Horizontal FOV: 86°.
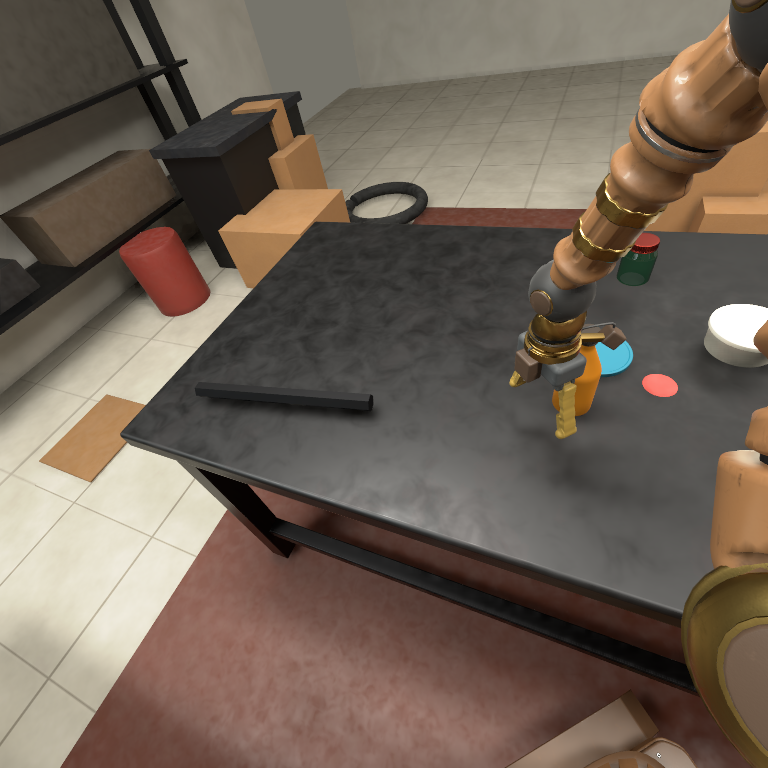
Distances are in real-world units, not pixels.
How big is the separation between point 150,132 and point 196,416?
3.190m

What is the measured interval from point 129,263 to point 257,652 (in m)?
2.251

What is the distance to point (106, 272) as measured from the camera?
2.928 meters

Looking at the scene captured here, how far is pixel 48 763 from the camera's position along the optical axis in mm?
1210

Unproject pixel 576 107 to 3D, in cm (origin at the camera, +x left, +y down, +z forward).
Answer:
(-187.6, -269.5, 396.5)

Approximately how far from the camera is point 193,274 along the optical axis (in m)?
2.654

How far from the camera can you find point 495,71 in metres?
5.188

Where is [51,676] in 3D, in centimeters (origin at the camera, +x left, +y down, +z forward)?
(111.8, 98.4, 136.8)

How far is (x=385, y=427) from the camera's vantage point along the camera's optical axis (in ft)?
2.601

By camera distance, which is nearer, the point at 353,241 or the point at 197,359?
the point at 197,359

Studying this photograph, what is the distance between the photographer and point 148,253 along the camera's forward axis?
240.0cm

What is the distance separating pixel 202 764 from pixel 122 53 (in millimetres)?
3443

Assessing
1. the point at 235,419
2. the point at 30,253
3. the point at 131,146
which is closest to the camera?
the point at 235,419

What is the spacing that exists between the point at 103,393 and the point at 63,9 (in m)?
2.016

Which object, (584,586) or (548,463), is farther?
(548,463)

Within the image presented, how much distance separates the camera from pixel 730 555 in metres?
0.188

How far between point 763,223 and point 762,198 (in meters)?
0.158

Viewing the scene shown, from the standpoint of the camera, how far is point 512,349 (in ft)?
2.858

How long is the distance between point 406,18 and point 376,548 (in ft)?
20.896

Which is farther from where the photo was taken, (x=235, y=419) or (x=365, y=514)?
(x=235, y=419)

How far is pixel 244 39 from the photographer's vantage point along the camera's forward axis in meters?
3.676

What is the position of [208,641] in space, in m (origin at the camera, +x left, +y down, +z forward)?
(0.581, 0.853, 1.347)

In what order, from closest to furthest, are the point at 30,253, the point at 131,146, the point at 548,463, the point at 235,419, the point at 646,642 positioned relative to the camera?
the point at 548,463 → the point at 235,419 → the point at 646,642 → the point at 30,253 → the point at 131,146
